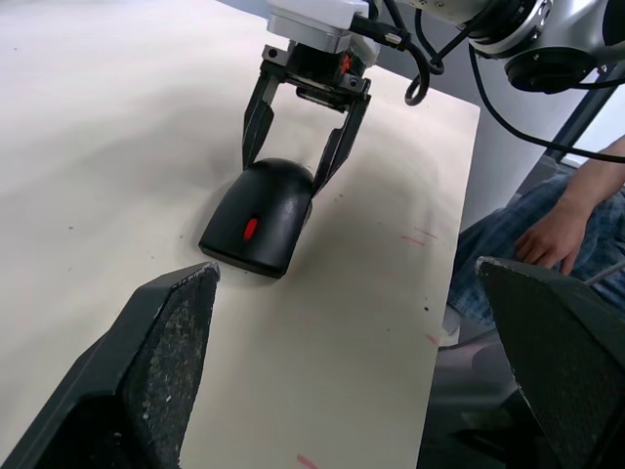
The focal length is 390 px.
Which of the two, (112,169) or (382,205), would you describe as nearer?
(112,169)

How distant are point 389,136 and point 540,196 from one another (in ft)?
1.791

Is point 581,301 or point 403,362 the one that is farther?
point 403,362

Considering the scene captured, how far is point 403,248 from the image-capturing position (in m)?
0.300

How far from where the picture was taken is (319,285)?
24.5cm

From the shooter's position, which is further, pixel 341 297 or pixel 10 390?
pixel 341 297

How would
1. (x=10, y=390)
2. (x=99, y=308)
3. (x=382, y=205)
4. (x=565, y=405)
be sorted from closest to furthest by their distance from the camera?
(x=565, y=405) < (x=10, y=390) < (x=99, y=308) < (x=382, y=205)

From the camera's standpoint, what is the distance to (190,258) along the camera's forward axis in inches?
9.22

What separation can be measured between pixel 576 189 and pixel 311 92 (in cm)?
71.1

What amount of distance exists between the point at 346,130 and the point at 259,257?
0.361ft

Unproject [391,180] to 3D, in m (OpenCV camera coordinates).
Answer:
(0.074, -0.053, 0.381)

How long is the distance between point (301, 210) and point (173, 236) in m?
0.085

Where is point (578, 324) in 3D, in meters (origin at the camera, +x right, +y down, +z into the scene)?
(0.046, 0.016, 0.067)

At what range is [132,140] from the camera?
0.313 metres

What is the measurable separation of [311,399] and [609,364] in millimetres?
145

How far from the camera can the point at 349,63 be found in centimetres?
26.0

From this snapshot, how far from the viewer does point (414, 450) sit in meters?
0.178

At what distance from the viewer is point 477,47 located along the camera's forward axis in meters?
0.312

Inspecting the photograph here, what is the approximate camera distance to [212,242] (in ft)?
0.760

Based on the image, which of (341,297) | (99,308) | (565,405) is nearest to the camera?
(565,405)

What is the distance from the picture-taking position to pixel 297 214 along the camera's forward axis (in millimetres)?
257

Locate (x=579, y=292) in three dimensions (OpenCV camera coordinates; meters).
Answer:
(0.050, 0.011, 0.073)

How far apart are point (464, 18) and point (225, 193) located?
0.220 metres
